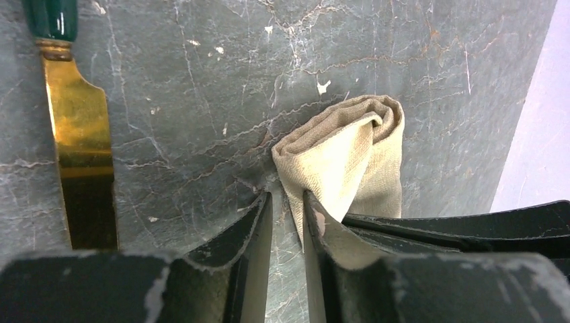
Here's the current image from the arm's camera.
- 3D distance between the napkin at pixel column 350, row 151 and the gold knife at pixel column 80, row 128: 11.2 cm.
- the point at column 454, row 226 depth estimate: 15.2 cm.
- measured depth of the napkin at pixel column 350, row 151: 14.8 cm.
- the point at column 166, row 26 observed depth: 9.9 cm.
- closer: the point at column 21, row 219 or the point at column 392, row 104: The point at column 21, row 219.
